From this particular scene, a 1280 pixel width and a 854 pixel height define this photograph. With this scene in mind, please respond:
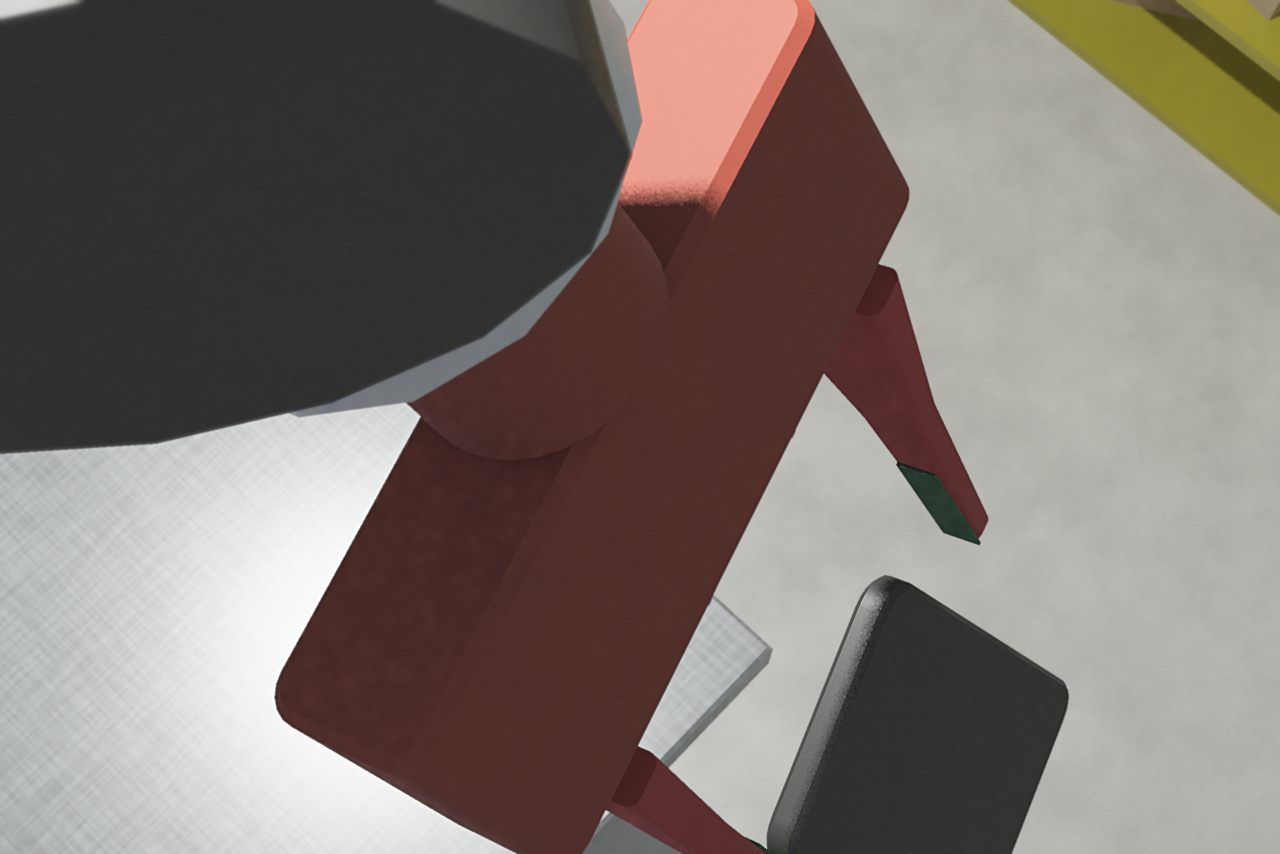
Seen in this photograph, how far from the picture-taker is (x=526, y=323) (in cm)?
26.2

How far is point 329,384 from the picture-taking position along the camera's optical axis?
250mm

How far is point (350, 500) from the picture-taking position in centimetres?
88.9

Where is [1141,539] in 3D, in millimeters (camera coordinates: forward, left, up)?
(1561, -376, -84)

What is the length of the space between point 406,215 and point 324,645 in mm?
120

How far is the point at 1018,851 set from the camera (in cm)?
148.1

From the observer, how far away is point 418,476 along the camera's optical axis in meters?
0.325

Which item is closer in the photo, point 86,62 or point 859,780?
point 86,62

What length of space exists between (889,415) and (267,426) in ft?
1.687

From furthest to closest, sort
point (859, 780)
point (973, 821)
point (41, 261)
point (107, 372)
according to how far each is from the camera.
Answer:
point (973, 821), point (859, 780), point (107, 372), point (41, 261)

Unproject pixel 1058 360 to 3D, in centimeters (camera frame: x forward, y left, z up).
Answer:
(160.9, -32.3, 5.1)

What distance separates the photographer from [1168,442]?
158.7cm

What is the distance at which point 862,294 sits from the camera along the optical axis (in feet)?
1.233

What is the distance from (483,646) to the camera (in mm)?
309

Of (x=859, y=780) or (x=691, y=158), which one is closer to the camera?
(x=691, y=158)

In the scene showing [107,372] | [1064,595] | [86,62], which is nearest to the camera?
[86,62]

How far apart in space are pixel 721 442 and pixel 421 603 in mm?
63

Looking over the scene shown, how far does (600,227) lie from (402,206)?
0.026 m

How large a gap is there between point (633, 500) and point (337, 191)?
0.134 metres

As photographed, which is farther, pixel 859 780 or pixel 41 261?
pixel 859 780

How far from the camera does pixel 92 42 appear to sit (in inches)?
6.72

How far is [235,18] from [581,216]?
0.059m

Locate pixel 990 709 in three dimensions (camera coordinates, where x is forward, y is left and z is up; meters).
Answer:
(0.524, -0.088, -0.071)
